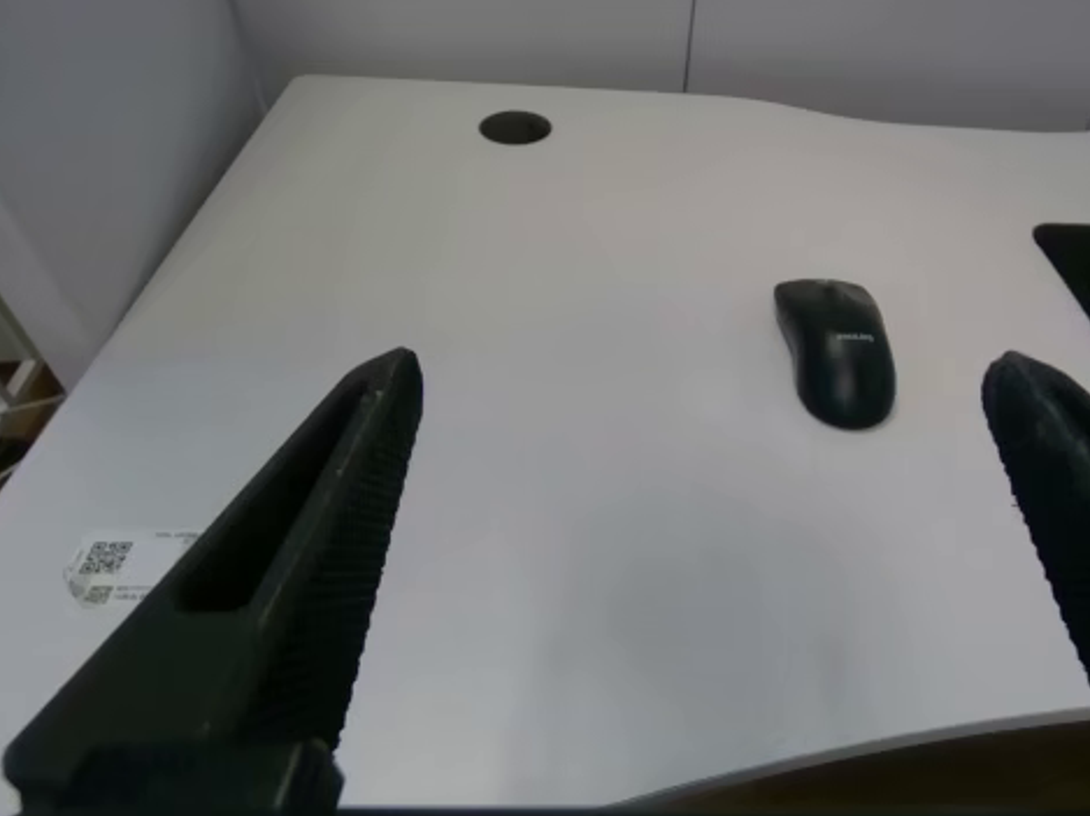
Question: For the mouse, the stationary target, which direction must the small white sticker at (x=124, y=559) be moved horizontally in the image?
Answer: Right

Question: On the screen, to get to the mouse, which vertical direction does the small white sticker need to take?
Answer: Up

Question: From this view, does the mouse appear narrower than 7 centimetres?
Answer: Yes

